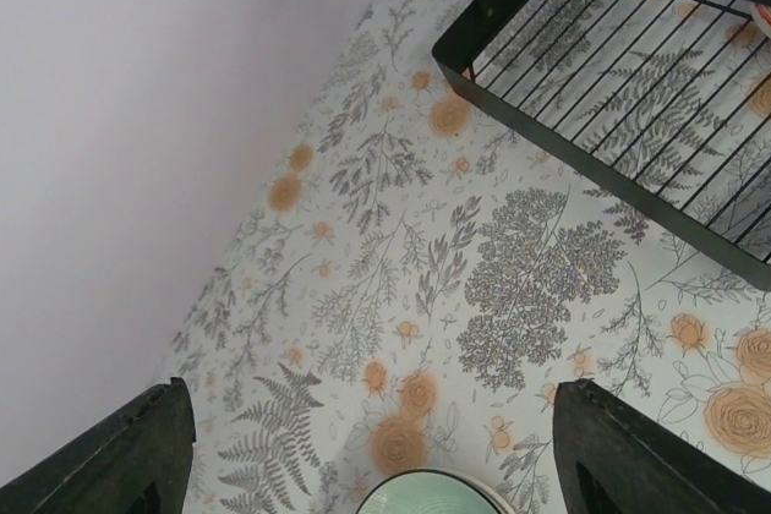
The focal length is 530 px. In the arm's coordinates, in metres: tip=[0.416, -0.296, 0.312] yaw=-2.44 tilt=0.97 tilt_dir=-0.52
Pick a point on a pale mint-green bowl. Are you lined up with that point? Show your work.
Pale mint-green bowl: at (421, 490)
Spot straight below the gripper: (589, 454)
Error right in the picture ≈ -0.090 m
Error up in the picture ≈ -0.018 m
Picture right, in the arm's axes = (cos(yaw), sin(yaw)) = (cos(-2.44), sin(-2.44)) = (-0.764, -0.645)
Picture up, in the arm's axes = (-sin(yaw), cos(yaw)) = (0.645, -0.764)
Move = error right × picture right + error up × picture up = -0.090 × (-0.764, -0.645) + (-0.018) × (0.645, -0.764) = (0.057, 0.072) m
Goal = tip + move = (0.416, -0.296) + (0.057, 0.072) = (0.473, -0.224) m
Length of the move = √(0.057² + 0.072²) = 0.092 m
Lined up (within 0.02 m)? 0.092 ≥ 0.02, so no
